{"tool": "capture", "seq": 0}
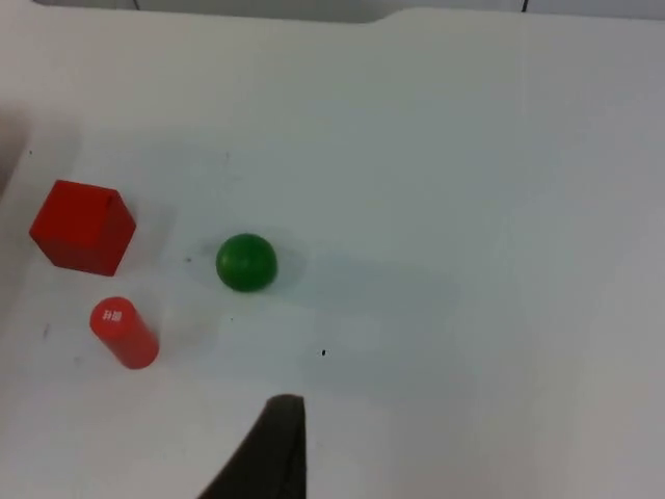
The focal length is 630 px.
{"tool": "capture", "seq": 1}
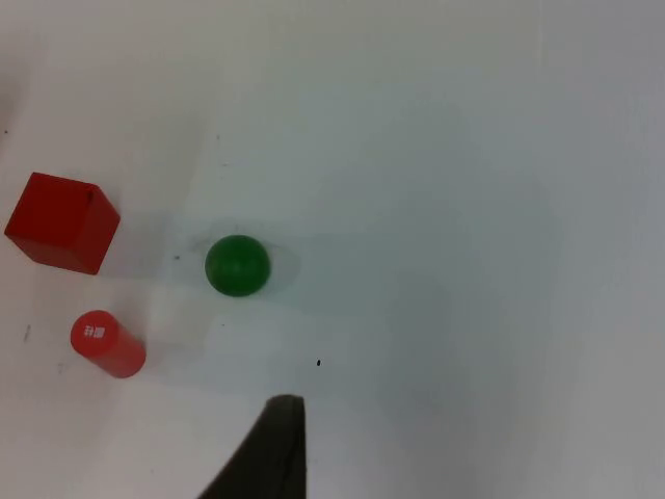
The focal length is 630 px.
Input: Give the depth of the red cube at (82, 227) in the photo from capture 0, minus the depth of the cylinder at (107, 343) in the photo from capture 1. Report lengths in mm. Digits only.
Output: 73
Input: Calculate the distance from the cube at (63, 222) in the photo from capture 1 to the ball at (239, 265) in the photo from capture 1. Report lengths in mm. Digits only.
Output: 119
